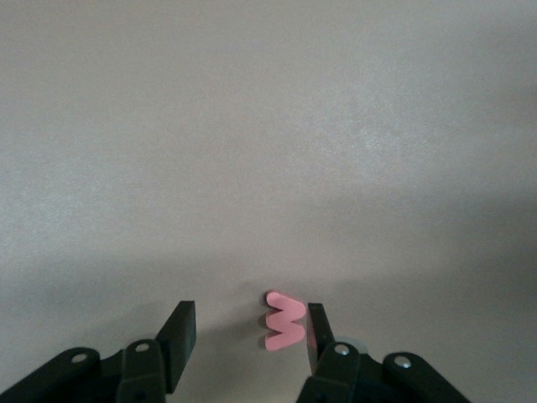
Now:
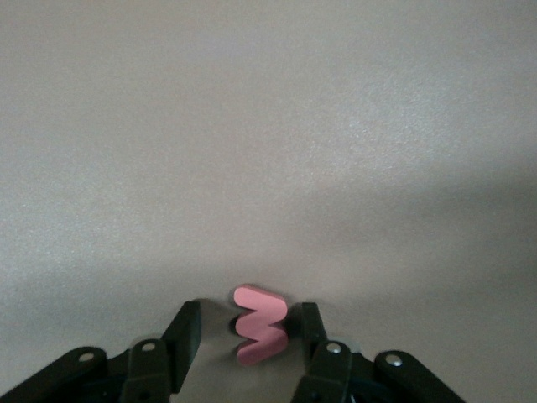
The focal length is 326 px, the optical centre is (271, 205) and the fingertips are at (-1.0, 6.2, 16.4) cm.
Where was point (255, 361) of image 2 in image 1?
[279, 348]
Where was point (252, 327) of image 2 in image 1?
[278, 322]
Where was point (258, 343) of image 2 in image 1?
[282, 335]
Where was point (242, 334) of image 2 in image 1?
[270, 327]
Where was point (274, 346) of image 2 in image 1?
[295, 337]
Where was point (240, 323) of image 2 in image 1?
[269, 318]
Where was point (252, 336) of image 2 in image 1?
[277, 328]
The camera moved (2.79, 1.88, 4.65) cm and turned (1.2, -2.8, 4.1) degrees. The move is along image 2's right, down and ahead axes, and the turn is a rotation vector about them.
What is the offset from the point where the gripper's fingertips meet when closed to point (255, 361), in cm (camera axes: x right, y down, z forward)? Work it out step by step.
In image 1: (279, 348)
Lens distortion: small
Without the rotation = (279, 348) rotated by (-1.2, 2.8, -4.1) degrees = (306, 355)
Shift in x = 306 - 255 = 51 px
Pixels from centre = 306 - 271 = 35 px
Depth = (focal length * move right - pixels from centre * move ahead) / shift = (326 * 2.79 - 35 * 4.65) / 51 = (909.54 - 162.75) / 51 = 746.79 / 51 = 14.6 cm
Right of the camera = (x - centre x) * depth / focal length = (255 - 271) * 14.6 / 326 = -0.7 cm
Down from the camera = (y - centre y) * depth / focal length = (361 - 205) * 14.6 / 326 = 7.0 cm
From the fingertips = (right, down, depth) - fingertips = (-0.7, 7.0, 14.6) - (-1.0, 6.2, 16.4) = (0.3, 0.8, -1.8) cm
If I closed now, would that point be between the fingertips? yes
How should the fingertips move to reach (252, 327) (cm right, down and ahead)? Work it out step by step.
In image 1: (278, 322)
Lens distortion: small
Without the rotation = (278, 322) rotated by (-1.2, 2.8, -4.1) degrees = (303, 329)
Shift in x = 303 - 252 = 51 px
Pixels from centre = 303 - 271 = 32 px
Depth = (focal length * move right - pixels from centre * move ahead) / shift = (326 * 2.79 - 32 * 4.65) / 51 = (909.54 - 148.8) / 51 = 760.74 / 51 = 14.9 cm
Right of the camera = (x - centre x) * depth / focal length = (252 - 271) * 14.9 / 326 = -0.9 cm
Down from the camera = (y - centre y) * depth / focal length = (327 - 205) * 14.9 / 326 = 5.6 cm
From the fingertips = (right, down, depth) - fingertips = (-0.9, 5.6, 14.9) - (-1.0, 6.2, 16.4) = (0.1, -0.6, -1.5) cm
If I closed now, would that point be between the fingertips? yes
